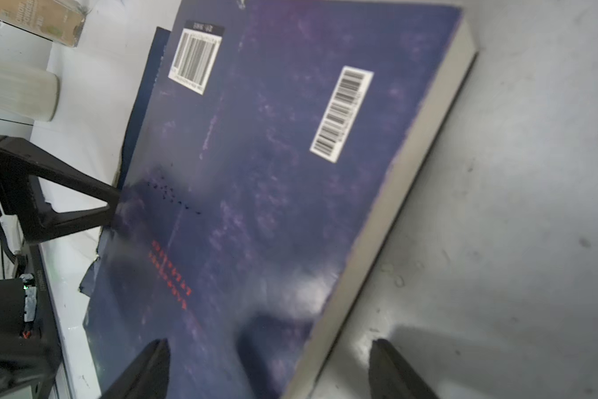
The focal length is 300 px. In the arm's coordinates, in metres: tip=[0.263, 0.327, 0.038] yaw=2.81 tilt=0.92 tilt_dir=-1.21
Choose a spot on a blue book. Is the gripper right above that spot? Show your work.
Blue book: at (302, 98)
Spot straight below the gripper: (270, 355)
Error right in the image ≈ 0.017 m
Error up in the image ≈ 0.076 m
Image right, in the arm's axes = (cos(yaw), sin(yaw)) = (cos(2.81), sin(2.81)) = (-0.946, 0.326)
Image up, in the arm's axes = (-sin(yaw), cos(yaw)) = (-0.326, -0.946)
Move = error right · image right + error up · image up = 0.017 · (-0.946, 0.326) + 0.076 · (-0.326, -0.946) = (-0.041, -0.066) m
Target = tip + move = (0.263, 0.327) + (-0.041, -0.066) = (0.222, 0.261) m
Distance to move = √((-0.041)² + (-0.066)²) = 0.078 m
Lined up (within 0.02 m)? 0.078 ≥ 0.02, so no
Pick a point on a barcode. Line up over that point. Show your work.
Barcode: at (353, 84)
Spot straight below the gripper: (270, 355)
Error right in the image ≈ 0.034 m
Error up in the image ≈ 0.073 m
Image right, in the arm's axes = (cos(yaw), sin(yaw)) = (cos(2.81), sin(2.81)) = (-0.946, 0.326)
Image up, in the arm's axes = (-sin(yaw), cos(yaw)) = (-0.326, -0.946)
Move = error right · image right + error up · image up = 0.034 · (-0.946, 0.326) + 0.073 · (-0.326, -0.946) = (-0.056, -0.058) m
Target = tip + move = (0.263, 0.327) + (-0.056, -0.058) = (0.207, 0.269) m
Distance to move = √((-0.056)² + (-0.058)²) = 0.081 m
Already lined up (within 0.02 m)? 0.081 ≥ 0.02, so no
